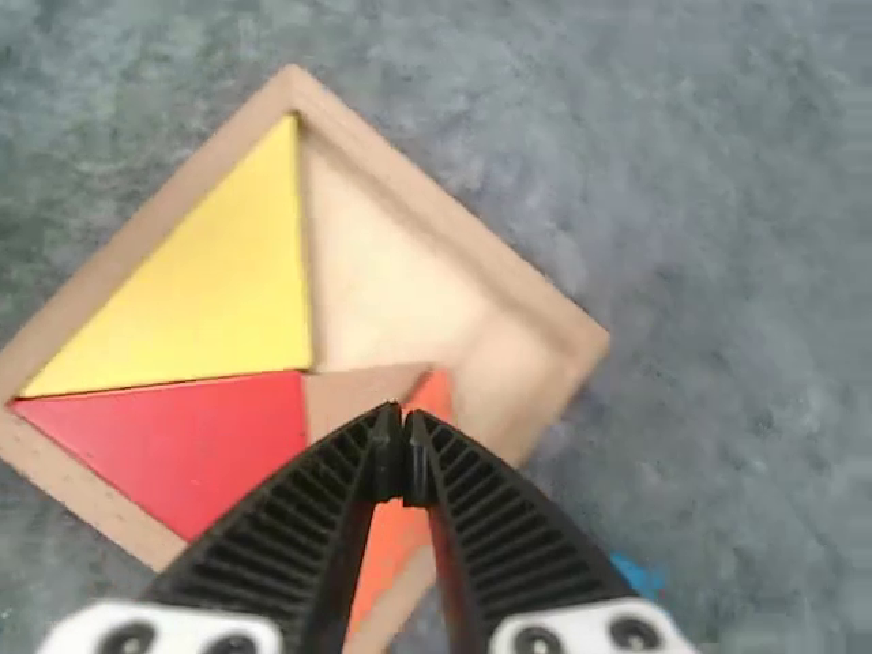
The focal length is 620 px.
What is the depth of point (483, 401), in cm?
17.8
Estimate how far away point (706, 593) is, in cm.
19.0
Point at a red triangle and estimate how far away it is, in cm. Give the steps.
Pixel: (179, 442)
Opposite edges: (158, 386), (174, 531)
Apparent span = sqrt((174 - 158)^2 + (531 - 386)^2) = 146 px
True span ≈ 3.6 cm
Distance = focal length * true span / apparent span = 620 * 3.6 / 146 = 15.3 cm
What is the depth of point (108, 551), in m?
0.159
